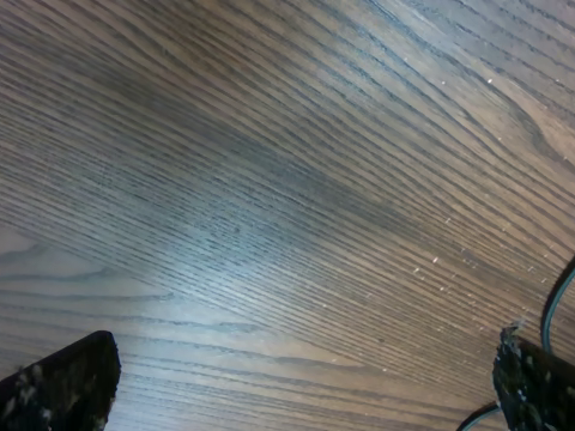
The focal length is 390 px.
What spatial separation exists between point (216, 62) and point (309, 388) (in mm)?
188

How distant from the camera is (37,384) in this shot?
7.1 cm

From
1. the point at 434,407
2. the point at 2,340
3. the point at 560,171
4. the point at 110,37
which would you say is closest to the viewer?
the point at 110,37

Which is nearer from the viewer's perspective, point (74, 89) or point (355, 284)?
point (74, 89)

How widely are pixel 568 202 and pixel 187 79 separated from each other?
18.3 centimetres

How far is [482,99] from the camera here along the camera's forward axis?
15.7cm

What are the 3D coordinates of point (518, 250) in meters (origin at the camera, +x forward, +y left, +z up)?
(0.192, -0.119, -0.018)

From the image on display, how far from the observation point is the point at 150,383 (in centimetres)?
22.8

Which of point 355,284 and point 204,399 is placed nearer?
point 355,284

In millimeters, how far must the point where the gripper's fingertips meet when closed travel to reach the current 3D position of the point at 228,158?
97

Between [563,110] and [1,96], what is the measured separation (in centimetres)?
22.9

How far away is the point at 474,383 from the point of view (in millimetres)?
237

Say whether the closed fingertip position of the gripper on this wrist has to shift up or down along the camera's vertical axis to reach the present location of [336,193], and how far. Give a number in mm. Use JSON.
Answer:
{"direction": "up", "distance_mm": 44}

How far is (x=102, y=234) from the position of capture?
0.183 meters

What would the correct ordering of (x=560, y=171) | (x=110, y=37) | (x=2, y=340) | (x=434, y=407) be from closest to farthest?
(x=110, y=37), (x=560, y=171), (x=2, y=340), (x=434, y=407)

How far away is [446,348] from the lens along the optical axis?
0.731 feet

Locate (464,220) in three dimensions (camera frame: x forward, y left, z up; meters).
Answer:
(0.184, -0.086, -0.003)

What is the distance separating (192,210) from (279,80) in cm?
6.9

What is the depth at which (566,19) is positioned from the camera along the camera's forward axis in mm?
144

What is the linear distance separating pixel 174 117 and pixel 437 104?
0.355ft

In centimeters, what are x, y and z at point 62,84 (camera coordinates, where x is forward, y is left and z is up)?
(15.3, 8.6, 5.0)

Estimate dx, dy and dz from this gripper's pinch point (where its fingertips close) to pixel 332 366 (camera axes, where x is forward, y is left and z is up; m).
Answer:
(0.131, -0.022, -0.055)

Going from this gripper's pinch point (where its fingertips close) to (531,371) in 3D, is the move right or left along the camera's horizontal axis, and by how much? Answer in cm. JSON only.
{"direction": "right", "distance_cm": 4.6}

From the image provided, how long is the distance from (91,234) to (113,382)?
10.3 cm

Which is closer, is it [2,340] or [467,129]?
[467,129]

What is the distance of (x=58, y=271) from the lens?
0.628 ft

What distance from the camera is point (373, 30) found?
0.145 meters
